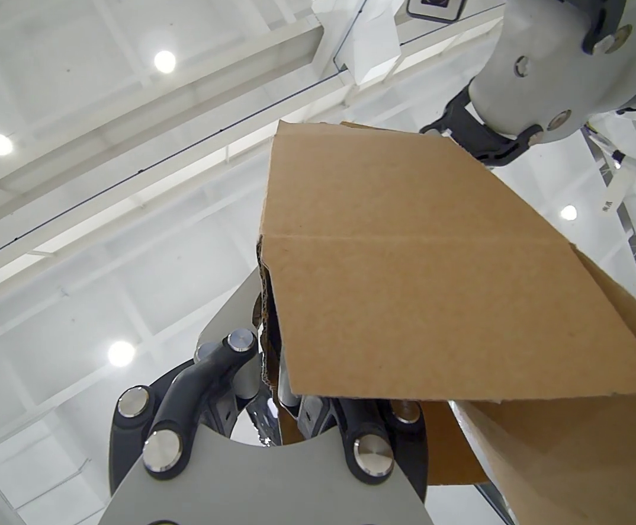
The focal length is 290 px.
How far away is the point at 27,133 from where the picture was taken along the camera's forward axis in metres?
2.637

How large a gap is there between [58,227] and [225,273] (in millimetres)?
1894

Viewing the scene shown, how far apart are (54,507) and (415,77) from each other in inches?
284.18

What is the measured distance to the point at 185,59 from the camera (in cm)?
307.5

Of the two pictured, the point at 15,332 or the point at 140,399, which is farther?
the point at 15,332

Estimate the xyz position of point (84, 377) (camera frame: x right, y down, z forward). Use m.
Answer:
(-2.831, 1.416, 3.070)

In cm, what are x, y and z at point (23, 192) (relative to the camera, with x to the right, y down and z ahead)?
(-342.1, -80.8, 277.9)

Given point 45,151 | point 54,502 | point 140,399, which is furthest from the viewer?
point 54,502

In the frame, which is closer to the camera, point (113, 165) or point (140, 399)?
point (140, 399)

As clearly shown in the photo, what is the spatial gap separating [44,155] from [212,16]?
8.292 feet

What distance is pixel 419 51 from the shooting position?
3478 mm

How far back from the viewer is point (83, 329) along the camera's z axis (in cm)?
312.5

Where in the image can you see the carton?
(426, 308)

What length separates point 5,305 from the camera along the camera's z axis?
288.4cm

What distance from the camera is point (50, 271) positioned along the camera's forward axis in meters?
3.057

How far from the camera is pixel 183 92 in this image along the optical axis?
2.917 metres

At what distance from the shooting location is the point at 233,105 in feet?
11.266

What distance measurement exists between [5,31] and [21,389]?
4.282m
